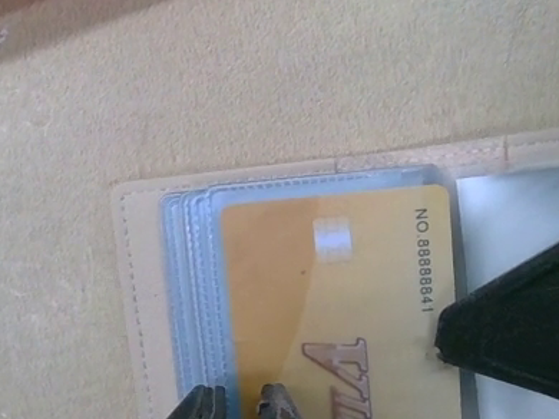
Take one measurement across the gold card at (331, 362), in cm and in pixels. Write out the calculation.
Real size ≈ 4.8 cm
Edge pixels: (238, 370), (435, 354)
Apparent size = √((435 − 238)² + (370 − 354)²) = 198 px
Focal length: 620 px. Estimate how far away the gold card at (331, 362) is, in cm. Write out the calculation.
Distance = focal length × real size ÷ apparent size = 620 × 4.8 ÷ 198 = 15.0 cm
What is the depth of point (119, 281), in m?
0.17
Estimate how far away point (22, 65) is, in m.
0.16
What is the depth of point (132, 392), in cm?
16.7
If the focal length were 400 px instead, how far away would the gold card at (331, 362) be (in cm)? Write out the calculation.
Distance = focal length × real size ÷ apparent size = 400 × 4.8 ÷ 198 = 9.7 cm
